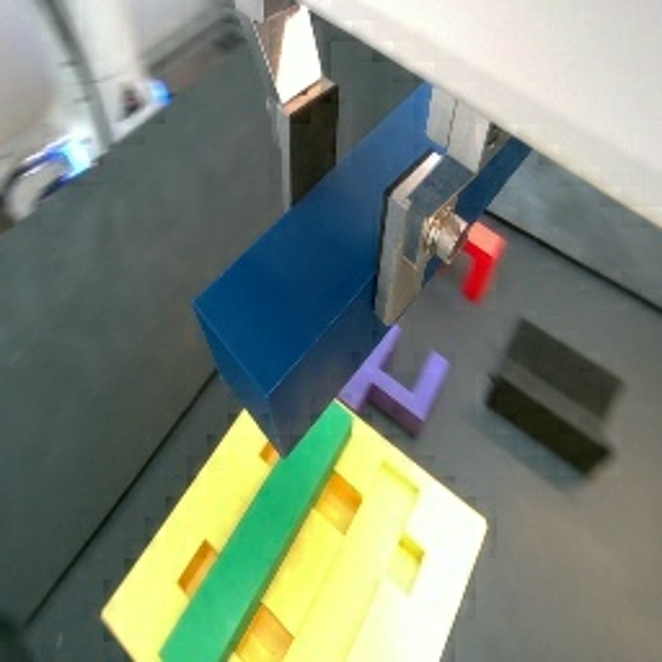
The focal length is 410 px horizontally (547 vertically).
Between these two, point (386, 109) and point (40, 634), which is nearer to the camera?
point (40, 634)

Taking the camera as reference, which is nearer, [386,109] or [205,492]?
[205,492]

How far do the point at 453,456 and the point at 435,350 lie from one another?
10.5 cm

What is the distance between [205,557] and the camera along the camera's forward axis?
35.5cm

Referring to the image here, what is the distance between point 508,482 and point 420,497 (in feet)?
0.408

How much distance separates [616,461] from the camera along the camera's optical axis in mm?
434

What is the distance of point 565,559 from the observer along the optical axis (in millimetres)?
389

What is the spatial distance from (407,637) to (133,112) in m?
0.550

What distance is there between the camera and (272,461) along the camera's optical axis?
0.387 meters

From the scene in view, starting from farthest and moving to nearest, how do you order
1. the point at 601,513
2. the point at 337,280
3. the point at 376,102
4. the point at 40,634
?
1. the point at 376,102
2. the point at 601,513
3. the point at 40,634
4. the point at 337,280

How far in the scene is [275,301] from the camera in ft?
0.478

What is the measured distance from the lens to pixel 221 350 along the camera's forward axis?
0.146 metres

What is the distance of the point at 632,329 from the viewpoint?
514 millimetres

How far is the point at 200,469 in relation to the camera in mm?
428

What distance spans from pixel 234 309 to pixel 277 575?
24.5 centimetres

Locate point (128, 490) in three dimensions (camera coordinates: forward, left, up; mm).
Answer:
(417, 202, -121)

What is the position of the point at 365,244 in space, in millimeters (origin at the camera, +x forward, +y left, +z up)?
(156, -16, 26)

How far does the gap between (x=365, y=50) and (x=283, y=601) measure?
610mm

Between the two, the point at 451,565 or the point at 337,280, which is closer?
the point at 337,280

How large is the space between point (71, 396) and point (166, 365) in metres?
0.092

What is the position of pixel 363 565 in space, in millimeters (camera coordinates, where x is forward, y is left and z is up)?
(339, -34, -146)

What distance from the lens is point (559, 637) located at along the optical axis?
359mm

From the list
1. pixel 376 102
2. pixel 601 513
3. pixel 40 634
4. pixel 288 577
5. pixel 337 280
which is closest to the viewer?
pixel 337 280
